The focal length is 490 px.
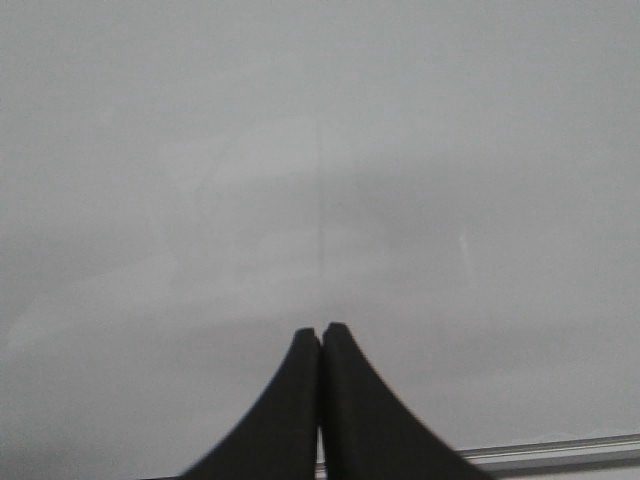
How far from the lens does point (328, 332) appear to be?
108 mm

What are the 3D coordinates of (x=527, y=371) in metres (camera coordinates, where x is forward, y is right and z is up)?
(0.291, 0.120, -0.084)

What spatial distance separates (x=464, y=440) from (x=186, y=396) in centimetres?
16.9

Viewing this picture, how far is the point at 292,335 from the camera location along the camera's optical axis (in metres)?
0.28

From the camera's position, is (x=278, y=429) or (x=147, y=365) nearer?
(x=278, y=429)

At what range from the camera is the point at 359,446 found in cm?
6.8

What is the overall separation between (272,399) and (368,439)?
0.76 inches

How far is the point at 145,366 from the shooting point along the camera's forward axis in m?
0.29

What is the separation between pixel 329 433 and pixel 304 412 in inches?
0.64

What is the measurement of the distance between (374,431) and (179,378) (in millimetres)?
241

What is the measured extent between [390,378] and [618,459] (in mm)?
141

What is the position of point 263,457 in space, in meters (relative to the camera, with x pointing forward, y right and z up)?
(0.066, -0.008, -0.030)

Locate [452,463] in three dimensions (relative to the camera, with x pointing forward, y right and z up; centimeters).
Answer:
(6.4, 1.7, -3.0)

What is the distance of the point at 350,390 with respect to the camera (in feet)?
0.28

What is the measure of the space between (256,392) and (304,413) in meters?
0.23

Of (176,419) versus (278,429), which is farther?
(176,419)

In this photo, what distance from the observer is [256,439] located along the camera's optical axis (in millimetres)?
70

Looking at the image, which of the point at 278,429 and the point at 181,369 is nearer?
the point at 278,429

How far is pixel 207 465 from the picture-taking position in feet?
0.21

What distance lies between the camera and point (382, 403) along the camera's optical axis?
0.263ft

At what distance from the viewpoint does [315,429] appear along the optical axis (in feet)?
0.25
